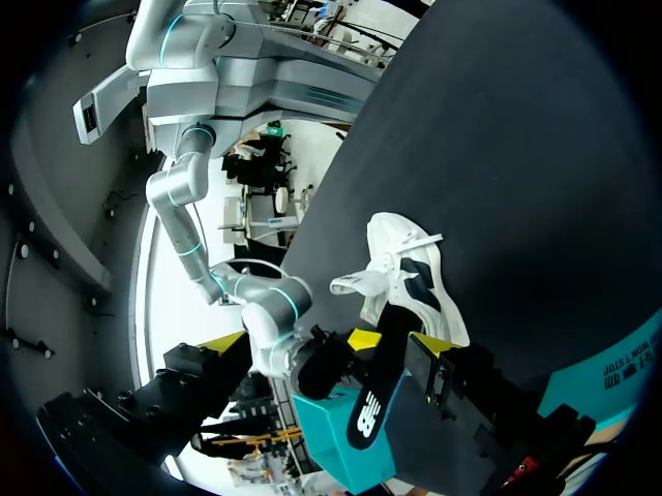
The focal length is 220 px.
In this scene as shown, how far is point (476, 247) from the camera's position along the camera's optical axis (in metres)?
0.26

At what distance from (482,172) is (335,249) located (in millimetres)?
463

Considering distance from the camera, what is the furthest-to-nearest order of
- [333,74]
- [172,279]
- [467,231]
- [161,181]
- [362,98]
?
[172,279] → [362,98] → [333,74] → [161,181] → [467,231]

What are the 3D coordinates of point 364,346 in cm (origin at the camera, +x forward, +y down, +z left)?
(27.6, 12.7, -4.8)

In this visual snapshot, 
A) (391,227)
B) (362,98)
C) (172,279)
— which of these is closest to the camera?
(391,227)

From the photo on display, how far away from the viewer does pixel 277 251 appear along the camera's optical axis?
2.47 m

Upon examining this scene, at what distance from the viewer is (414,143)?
35.0 cm

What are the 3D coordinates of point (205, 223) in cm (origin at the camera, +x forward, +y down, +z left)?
(344.9, -53.2, 221.6)

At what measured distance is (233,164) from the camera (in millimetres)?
3114

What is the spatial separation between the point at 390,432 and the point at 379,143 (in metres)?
0.71

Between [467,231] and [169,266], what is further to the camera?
[169,266]

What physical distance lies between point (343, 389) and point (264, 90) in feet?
3.23

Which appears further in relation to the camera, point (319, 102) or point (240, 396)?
point (240, 396)

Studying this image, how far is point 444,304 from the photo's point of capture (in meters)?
0.29

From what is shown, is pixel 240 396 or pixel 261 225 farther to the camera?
pixel 261 225

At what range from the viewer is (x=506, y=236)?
0.22 metres

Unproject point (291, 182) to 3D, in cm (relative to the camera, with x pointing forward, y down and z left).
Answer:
(360.1, -122.6, 65.6)

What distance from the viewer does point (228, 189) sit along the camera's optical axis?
395.4 centimetres

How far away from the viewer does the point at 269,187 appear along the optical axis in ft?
11.60

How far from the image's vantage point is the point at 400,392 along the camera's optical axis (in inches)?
15.42

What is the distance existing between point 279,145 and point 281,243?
72.89 inches

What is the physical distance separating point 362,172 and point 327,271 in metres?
0.33

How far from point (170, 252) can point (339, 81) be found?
365.3cm
